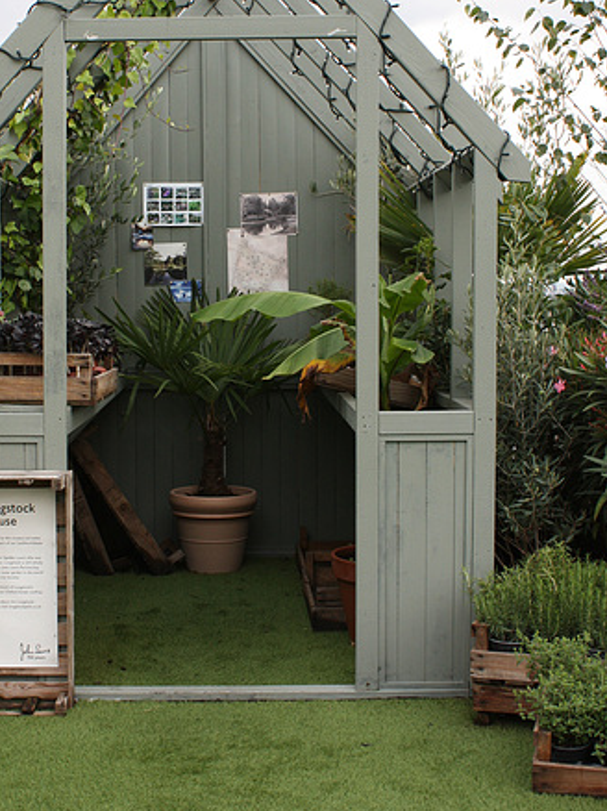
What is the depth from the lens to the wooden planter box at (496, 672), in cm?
370.5
